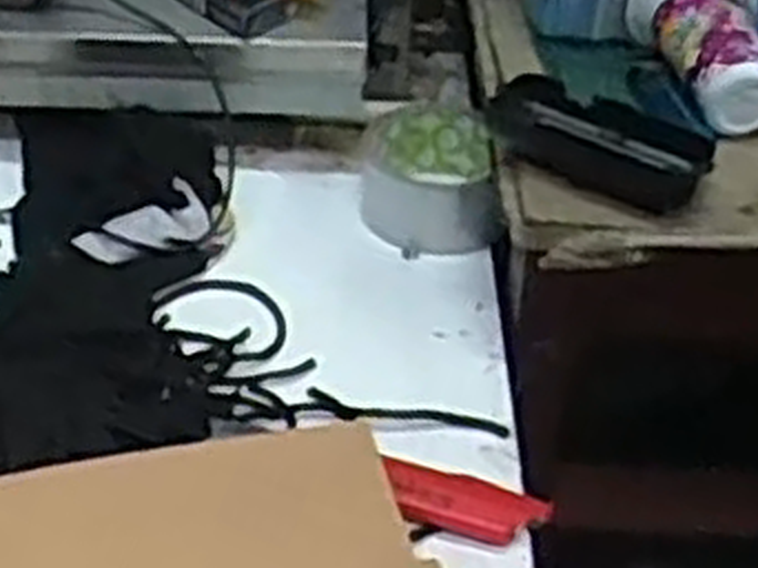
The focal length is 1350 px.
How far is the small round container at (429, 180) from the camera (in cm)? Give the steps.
Edge pixels: (429, 103), (429, 255)
True size: about 9.0 cm
Apparent size = 255 - 103 = 152 px
Distance from the camera = focal length * true size / apparent size = 1350 * 9.0 / 152 = 79.9 cm
